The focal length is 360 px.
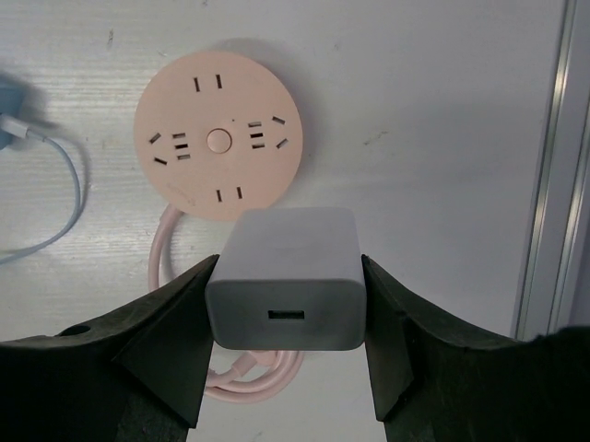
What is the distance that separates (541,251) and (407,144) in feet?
0.478

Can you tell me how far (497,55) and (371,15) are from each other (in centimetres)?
8.9

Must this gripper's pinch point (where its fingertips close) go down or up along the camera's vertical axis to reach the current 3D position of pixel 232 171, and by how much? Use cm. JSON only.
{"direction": "up", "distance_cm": 4.7}

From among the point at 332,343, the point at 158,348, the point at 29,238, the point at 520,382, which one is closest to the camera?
the point at 520,382

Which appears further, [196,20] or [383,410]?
[196,20]

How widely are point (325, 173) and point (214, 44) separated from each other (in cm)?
10.9

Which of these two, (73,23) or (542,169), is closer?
(73,23)

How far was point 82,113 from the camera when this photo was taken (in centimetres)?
23.2

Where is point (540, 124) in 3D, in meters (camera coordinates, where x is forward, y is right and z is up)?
(0.254, 0.169, 0.067)

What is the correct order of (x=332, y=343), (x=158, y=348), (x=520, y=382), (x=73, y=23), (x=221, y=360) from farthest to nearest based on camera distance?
(x=221, y=360)
(x=73, y=23)
(x=332, y=343)
(x=158, y=348)
(x=520, y=382)

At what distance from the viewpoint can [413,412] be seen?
0.240 feet

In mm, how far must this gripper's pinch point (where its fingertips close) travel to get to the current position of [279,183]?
86

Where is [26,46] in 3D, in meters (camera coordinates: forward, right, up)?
(0.219, -0.169, 0.106)

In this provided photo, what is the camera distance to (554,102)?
0.251 metres

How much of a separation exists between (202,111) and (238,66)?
33mm

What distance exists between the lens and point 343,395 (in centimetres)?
31.0

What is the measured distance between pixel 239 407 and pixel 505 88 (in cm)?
32.1

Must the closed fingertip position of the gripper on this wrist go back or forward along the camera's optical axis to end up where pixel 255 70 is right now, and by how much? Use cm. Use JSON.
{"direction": "forward", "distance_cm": 5.5}

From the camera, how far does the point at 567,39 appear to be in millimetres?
241

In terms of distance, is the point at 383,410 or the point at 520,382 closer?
the point at 520,382

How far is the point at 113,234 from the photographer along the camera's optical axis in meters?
0.256

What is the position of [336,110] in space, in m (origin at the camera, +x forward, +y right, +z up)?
(0.242, 0.023, 0.073)

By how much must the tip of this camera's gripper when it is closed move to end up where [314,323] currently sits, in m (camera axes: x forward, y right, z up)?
(-0.029, 0.009, -0.016)

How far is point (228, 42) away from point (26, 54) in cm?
12.4

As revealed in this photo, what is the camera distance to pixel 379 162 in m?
0.254

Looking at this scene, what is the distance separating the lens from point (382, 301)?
0.099 meters

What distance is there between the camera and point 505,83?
0.244 metres
